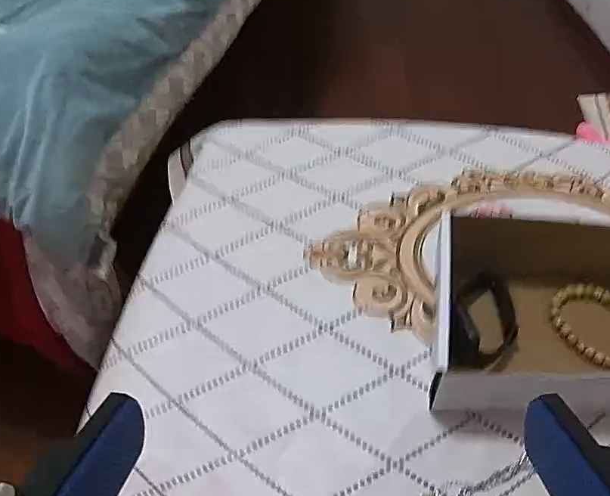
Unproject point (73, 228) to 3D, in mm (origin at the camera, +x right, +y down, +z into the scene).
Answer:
(-248, -22, 454)

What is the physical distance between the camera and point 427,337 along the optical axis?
32.7 centimetres

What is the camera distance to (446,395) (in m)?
0.265

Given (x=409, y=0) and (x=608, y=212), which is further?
(x=409, y=0)

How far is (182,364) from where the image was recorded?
0.340m

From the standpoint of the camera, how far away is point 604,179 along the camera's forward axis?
40.3 cm

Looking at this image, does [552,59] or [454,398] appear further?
[552,59]

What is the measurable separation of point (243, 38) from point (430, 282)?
160.9cm

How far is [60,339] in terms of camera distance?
55.5 centimetres

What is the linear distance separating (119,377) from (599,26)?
181.0 cm

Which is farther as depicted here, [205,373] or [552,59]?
[552,59]

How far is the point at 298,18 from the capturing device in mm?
1738

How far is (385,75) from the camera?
1.373 meters

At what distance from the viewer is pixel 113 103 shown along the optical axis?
1.657ft

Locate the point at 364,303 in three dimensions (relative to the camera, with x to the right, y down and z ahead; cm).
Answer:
(4.6, 4.3, 35.4)

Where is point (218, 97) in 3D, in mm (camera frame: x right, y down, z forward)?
(-278, -475, 1403)

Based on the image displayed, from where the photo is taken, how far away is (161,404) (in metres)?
0.320

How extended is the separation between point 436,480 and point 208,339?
198 millimetres

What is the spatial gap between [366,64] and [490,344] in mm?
1302

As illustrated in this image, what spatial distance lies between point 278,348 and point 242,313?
4.4cm

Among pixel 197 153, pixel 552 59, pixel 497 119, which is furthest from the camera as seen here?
pixel 552 59

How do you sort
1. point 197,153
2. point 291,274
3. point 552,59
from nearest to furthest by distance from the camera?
point 291,274 < point 197,153 < point 552,59

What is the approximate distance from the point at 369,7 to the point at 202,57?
4.303ft
